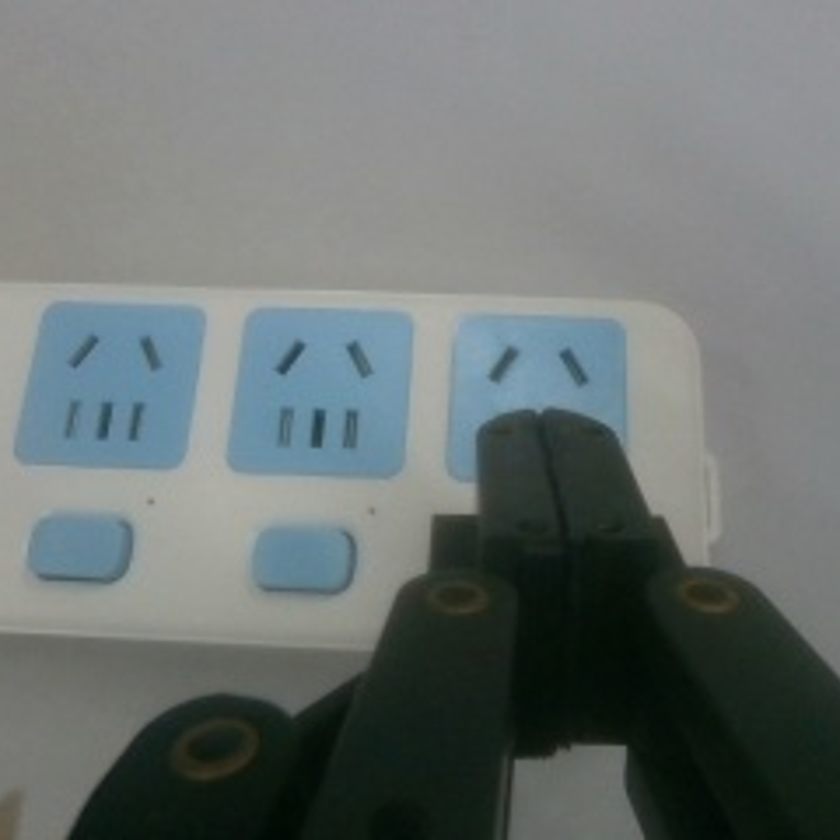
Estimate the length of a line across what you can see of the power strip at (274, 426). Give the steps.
True size: about 6.9 cm
Edge pixels: (268, 643), (278, 293)
Size in the image = sqrt((278 - 268)^2 + (643 - 293)^2) = 350 px
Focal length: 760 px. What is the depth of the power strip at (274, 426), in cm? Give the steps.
Depth = focal length * true size / size in the image = 760 * 6.9 / 350 = 15.0 cm
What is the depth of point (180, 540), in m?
0.141
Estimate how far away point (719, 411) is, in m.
0.179
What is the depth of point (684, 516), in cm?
14.3
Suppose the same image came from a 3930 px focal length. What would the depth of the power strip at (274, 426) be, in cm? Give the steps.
Depth = focal length * true size / size in the image = 3930 * 6.9 / 350 = 77.5 cm
